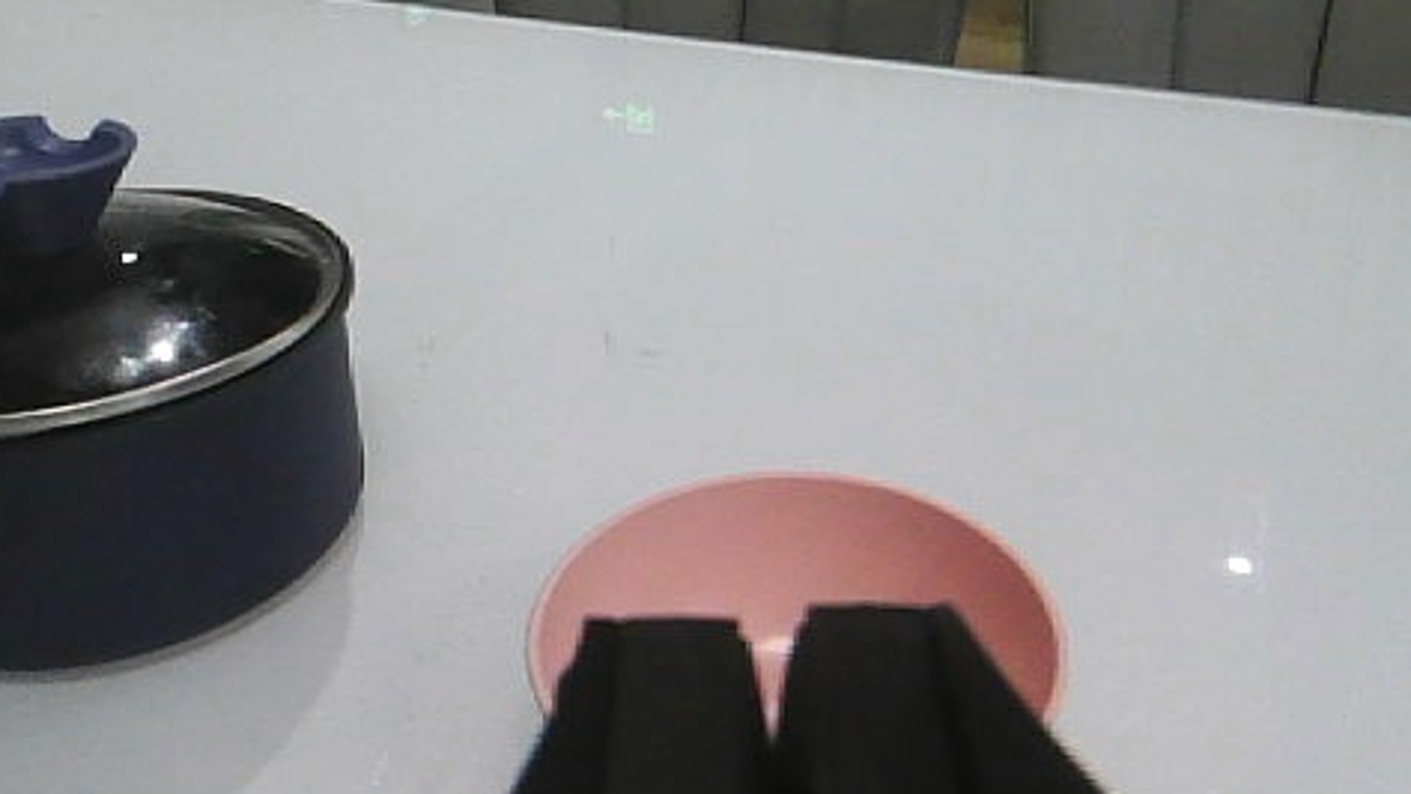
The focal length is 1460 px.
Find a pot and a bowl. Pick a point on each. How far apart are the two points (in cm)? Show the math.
Pot: pixel (79, 437), depth ≈ 39.9 cm
Bowl: pixel (750, 550), depth ≈ 43.0 cm
Difference across the image ≈ 18.5 cm
Depth difference = 43.0 - 39.9 = 3.1 cm
Straight-line distance = √(difference across the image² + depth difference²) = √(18.5² + 3.1²) = 18.8 cm
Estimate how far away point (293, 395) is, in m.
0.444
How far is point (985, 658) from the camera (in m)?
0.106
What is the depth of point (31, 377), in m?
0.409
